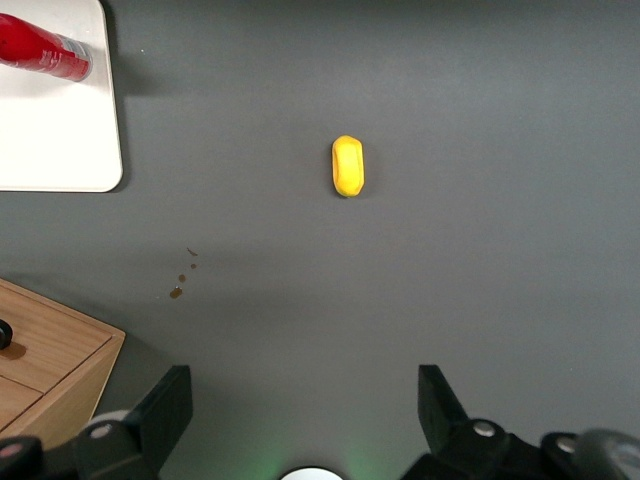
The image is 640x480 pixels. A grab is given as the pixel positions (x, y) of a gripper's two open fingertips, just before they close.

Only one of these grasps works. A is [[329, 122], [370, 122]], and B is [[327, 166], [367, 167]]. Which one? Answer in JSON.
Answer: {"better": "B", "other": "misses"}

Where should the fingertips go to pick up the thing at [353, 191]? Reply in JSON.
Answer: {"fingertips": [[325, 167], [368, 165]]}

